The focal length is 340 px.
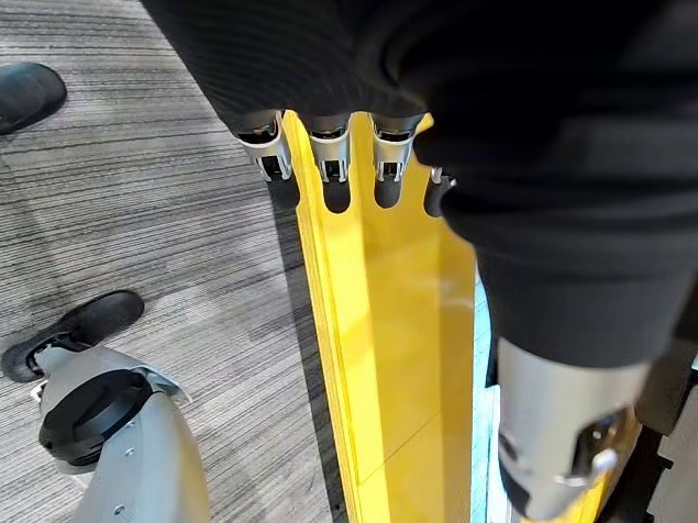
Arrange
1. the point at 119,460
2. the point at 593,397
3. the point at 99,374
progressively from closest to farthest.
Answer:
the point at 593,397, the point at 119,460, the point at 99,374

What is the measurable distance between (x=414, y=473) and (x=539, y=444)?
2.821 ft

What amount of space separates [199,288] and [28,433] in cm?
30.9

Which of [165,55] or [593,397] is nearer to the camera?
[593,397]

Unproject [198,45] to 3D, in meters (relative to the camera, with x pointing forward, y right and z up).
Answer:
(0.066, -0.027, 0.039)

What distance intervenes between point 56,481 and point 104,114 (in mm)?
559

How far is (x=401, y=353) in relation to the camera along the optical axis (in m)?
0.683

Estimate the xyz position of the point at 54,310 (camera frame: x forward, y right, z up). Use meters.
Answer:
(0.492, -0.415, -0.070)

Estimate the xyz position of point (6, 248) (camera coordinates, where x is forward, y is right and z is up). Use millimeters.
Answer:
(457, -446, 16)

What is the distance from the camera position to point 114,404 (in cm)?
25.4

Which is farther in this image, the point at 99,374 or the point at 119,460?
the point at 99,374

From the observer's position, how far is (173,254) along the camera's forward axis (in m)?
0.574

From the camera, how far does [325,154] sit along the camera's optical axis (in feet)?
0.501

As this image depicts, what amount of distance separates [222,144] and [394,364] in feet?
1.673

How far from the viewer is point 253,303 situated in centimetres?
66.9

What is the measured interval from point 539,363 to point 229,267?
62.3cm

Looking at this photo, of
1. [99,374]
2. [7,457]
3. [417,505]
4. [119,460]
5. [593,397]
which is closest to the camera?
[593,397]

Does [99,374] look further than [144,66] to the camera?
No

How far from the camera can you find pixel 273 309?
0.697 metres

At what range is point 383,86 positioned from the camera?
0.070 metres

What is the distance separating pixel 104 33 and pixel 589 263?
660 mm

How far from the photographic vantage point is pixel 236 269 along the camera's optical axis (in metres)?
0.641

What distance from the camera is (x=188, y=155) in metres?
0.574
